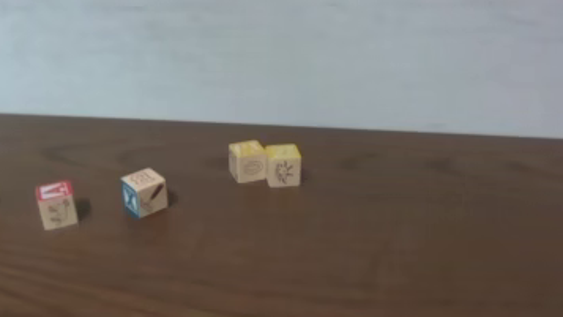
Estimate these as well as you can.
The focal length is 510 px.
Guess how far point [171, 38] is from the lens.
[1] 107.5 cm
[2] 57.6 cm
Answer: [2] 57.6 cm
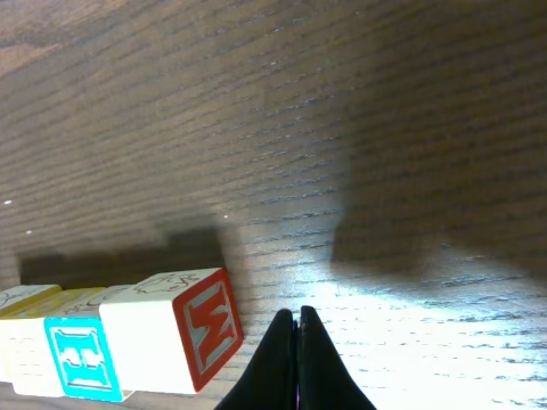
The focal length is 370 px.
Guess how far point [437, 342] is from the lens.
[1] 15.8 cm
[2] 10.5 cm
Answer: [2] 10.5 cm
